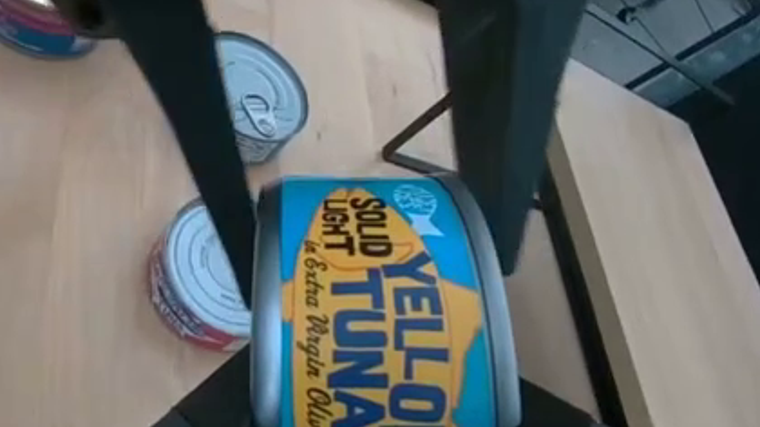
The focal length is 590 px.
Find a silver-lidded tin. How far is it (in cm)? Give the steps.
Position in the image: (196, 299)
Edge pixels: (168, 227), (218, 349)
Span in the image = sqrt((218 - 168)^2 + (349 - 227)^2) = 132 px
True span ≈ 7.0 cm
Depth = focal length * true span / span in the image = 590 * 7.0 / 132 = 31.3 cm
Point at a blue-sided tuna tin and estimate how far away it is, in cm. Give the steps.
Position in the image: (386, 402)
Edge pixels: (252, 381), (516, 378)
Span in the image = sqrt((516 - 252)^2 + (381 - 378)^2) = 264 px
True span ≈ 3.4 cm
Depth = focal length * true span / span in the image = 590 * 3.4 / 264 = 7.6 cm
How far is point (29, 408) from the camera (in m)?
0.265
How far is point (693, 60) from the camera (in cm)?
119.6
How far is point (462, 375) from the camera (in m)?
0.076
